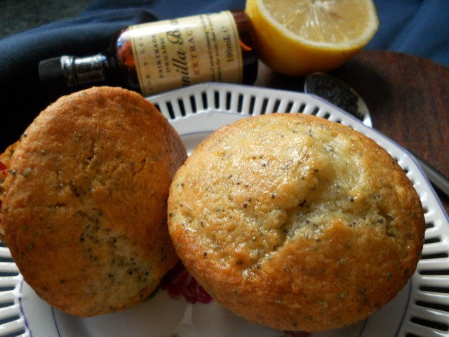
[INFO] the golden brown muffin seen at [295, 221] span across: 76 millimeters.
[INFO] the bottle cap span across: 19 millimeters.
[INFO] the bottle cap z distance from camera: 274 millimeters.
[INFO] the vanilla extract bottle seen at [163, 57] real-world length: 111 millimeters.
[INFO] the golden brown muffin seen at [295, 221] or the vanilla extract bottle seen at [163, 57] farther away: The vanilla extract bottle.
